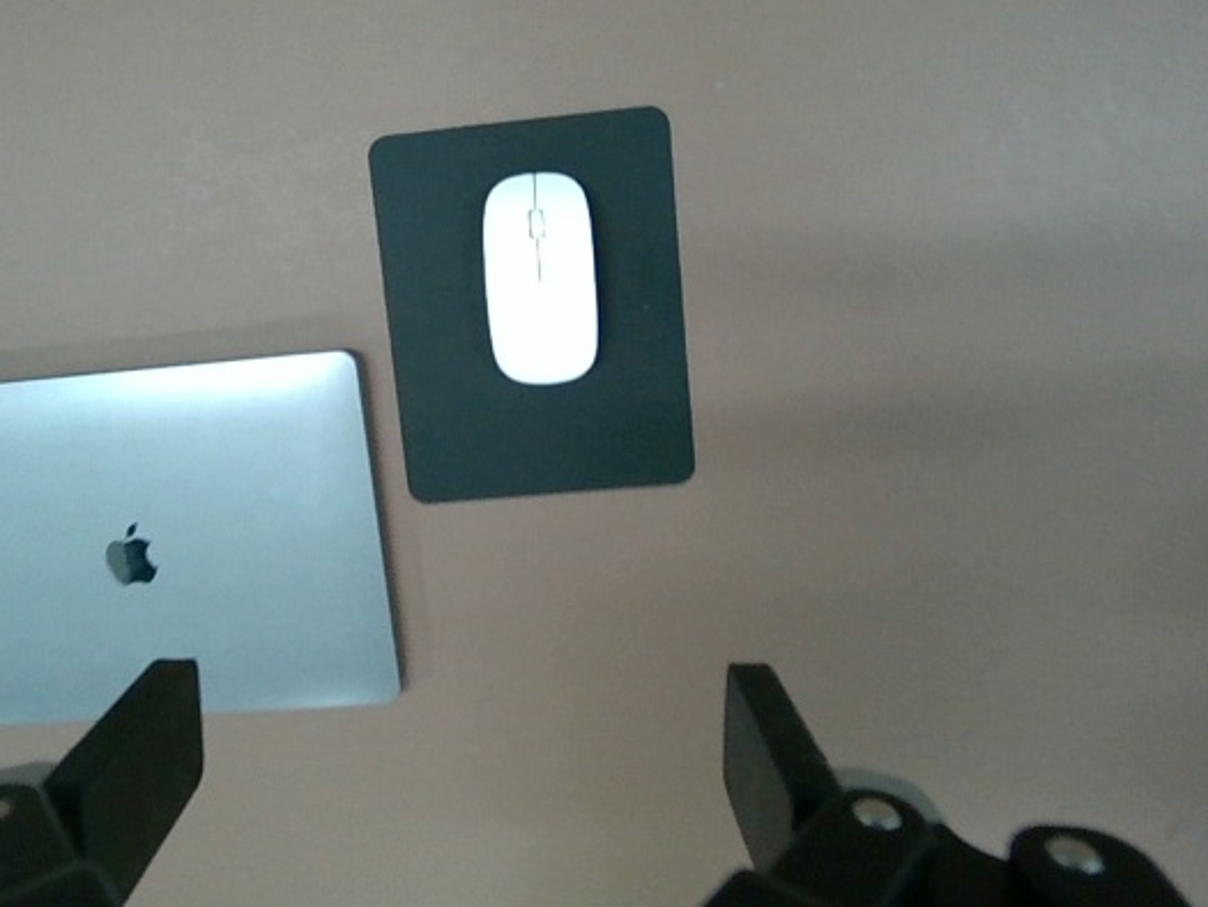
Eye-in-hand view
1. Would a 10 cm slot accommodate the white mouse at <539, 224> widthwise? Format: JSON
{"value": true}
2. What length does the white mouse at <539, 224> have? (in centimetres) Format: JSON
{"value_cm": 11}
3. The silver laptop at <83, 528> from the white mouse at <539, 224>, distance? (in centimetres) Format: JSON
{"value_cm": 32}
